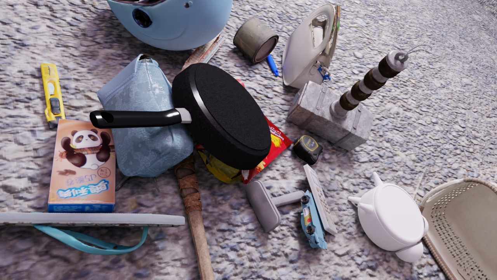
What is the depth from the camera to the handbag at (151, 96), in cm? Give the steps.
Edges: (123, 68), (163, 172)
Real size parallel to the image plane ≈ 17.9 cm
Size in the image = sqrt((163 - 123)^2 + (172 - 68)^2) = 111 px
Focal length ≈ 360 px
Distance = focal length * real size / size in the image = 360 * 17.9 / 111 = 58.1 cm
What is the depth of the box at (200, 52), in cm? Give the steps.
Edges: (183, 70), (219, 34)
Real size parallel to the image plane ≈ 11.6 cm
Size in the image = sqrt((219 - 183)^2 + (70 - 34)^2) = 51 px
Distance = focal length * real size / size in the image = 360 * 11.6 / 51 = 81.9 cm
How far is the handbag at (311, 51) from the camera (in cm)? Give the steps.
Edges: (318, 8), (301, 88)
Real size parallel to the image plane ≈ 20.0 cm
Size in the image = sqrt((318 - 301)^2 + (88 - 8)^2) = 82 px
Distance = focal length * real size / size in the image = 360 * 20.0 / 82 = 87.8 cm
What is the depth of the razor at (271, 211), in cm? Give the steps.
Edges: (246, 194), (304, 194)
Real size parallel to the image plane ≈ 10.7 cm
Size in the image = 304 - 246 = 58 px
Distance = focal length * real size / size in the image = 360 * 10.7 / 58 = 66.4 cm
